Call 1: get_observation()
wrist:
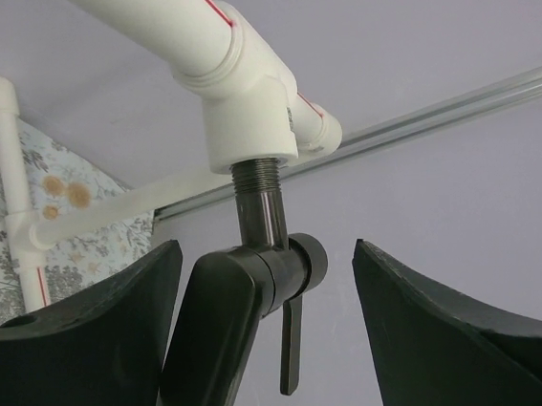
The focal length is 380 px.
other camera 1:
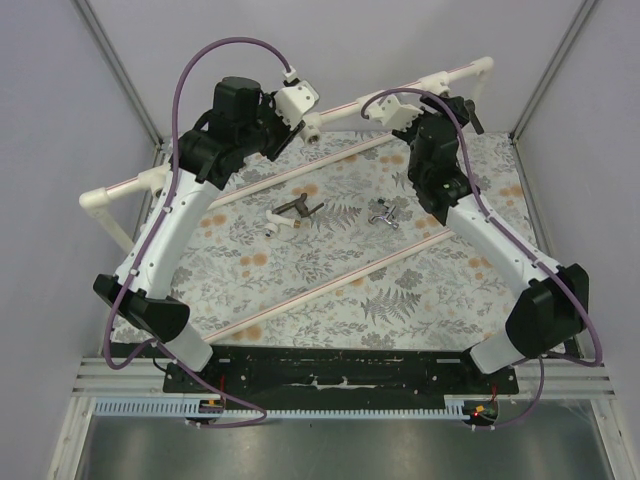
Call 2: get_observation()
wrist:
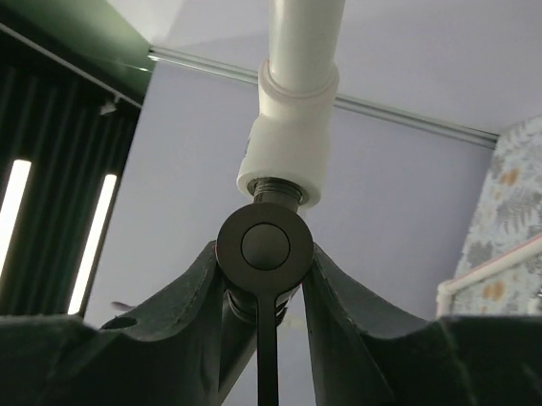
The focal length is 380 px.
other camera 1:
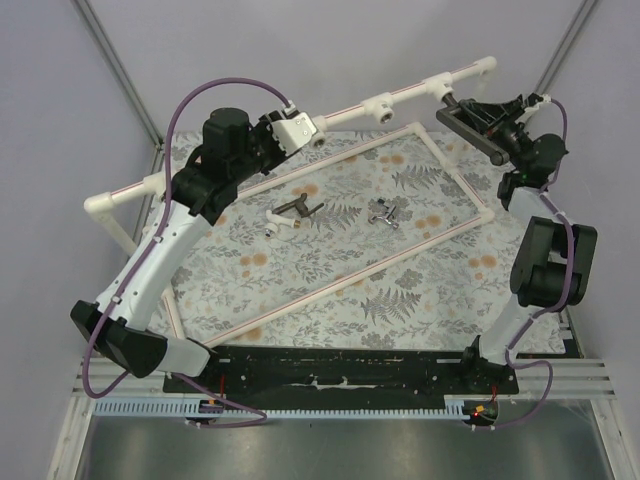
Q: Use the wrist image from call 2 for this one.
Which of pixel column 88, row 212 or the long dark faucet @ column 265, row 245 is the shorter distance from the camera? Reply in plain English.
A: Looking at pixel column 88, row 212 and the long dark faucet @ column 265, row 245, the camera sits closer to the long dark faucet @ column 265, row 245.
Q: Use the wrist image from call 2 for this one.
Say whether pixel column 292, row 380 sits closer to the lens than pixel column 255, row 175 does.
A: Nope
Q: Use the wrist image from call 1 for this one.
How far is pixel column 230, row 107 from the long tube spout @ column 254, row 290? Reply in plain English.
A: Measured in 3D, the distance from pixel column 230, row 107 to the long tube spout @ column 254, row 290 is 0.068 metres.
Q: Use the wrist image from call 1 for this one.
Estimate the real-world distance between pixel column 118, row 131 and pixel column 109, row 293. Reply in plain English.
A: The straight-line distance between pixel column 118, row 131 and pixel column 109, row 293 is 0.503 metres.
